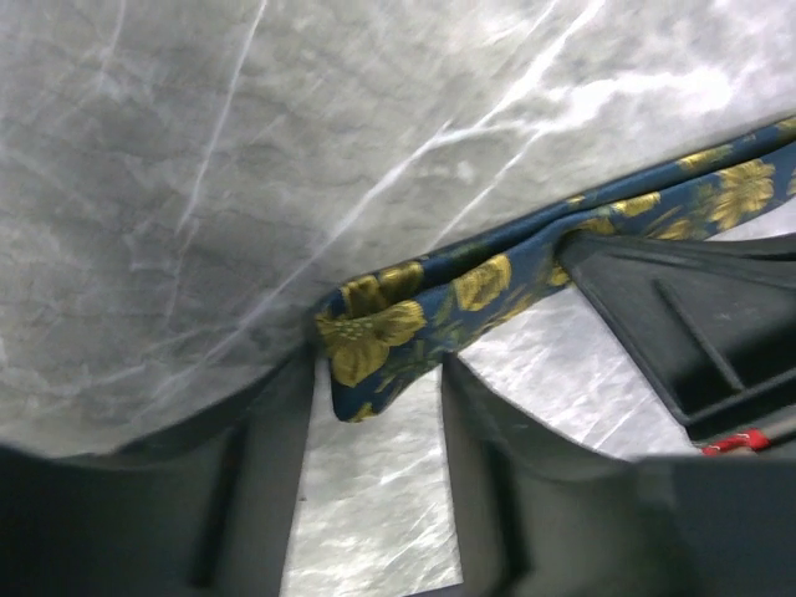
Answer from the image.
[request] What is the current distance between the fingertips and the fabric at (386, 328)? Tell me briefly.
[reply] Straight-line range from the fingertips to the fabric: 0.7 in.
